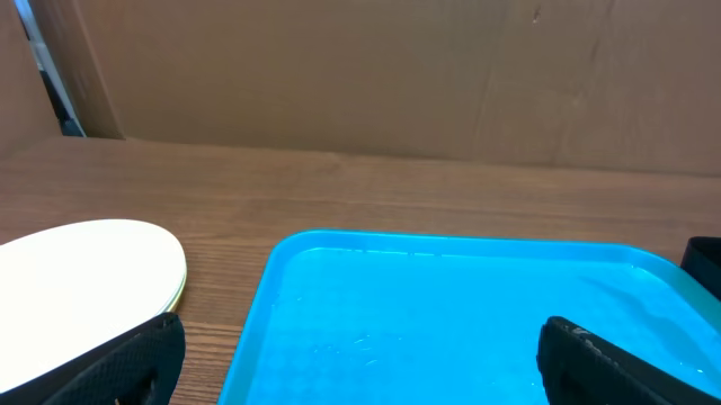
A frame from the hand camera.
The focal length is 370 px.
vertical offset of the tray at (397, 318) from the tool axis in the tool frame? You'd move 0.150 m down.
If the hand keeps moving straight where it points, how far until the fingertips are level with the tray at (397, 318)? 0.162 m or so.
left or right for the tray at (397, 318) Right.
